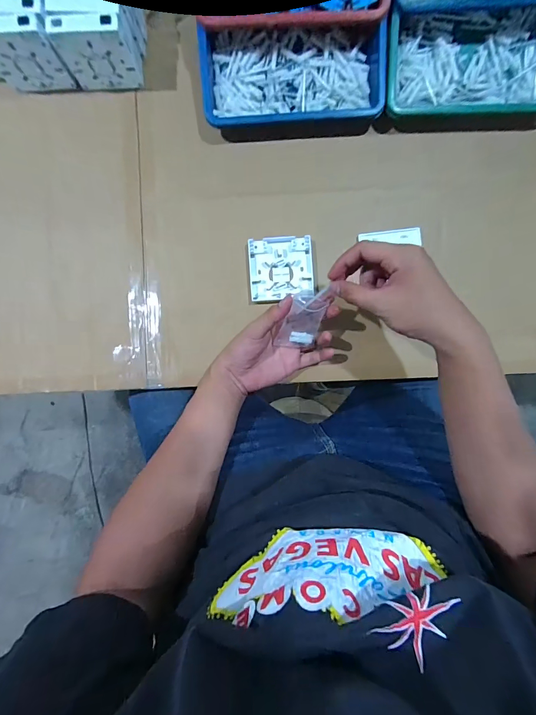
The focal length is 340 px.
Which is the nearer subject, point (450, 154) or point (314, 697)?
point (314, 697)

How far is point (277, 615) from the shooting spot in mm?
215

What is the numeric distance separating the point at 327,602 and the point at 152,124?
1.924ft

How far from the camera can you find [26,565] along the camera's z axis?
4.005 feet

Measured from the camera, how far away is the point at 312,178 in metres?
0.498

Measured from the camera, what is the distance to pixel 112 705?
0.695 feet

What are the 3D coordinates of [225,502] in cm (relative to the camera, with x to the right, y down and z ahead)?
(-4.9, 16.9, 39.2)

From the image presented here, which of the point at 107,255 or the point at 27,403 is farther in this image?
the point at 27,403

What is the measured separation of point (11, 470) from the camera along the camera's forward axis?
119.2cm

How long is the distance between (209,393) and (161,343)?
116 mm

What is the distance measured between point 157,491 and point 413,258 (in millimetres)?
347

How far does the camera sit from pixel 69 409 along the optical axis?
119.2cm

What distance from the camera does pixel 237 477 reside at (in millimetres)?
405

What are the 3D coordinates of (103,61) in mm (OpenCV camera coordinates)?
(-211, -379, 430)

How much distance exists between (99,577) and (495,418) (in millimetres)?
397

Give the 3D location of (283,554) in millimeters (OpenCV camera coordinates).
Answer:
(12, 162, 277)

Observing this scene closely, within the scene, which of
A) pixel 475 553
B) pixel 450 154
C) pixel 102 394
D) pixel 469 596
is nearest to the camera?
pixel 469 596

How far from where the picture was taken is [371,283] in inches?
14.74

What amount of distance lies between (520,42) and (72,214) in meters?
0.644

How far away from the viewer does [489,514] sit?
1.127 ft

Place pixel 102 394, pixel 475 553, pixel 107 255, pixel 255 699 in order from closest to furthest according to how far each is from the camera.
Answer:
pixel 255 699 → pixel 475 553 → pixel 107 255 → pixel 102 394

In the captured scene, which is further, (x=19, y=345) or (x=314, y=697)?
(x=19, y=345)

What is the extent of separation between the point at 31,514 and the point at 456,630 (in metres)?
1.450
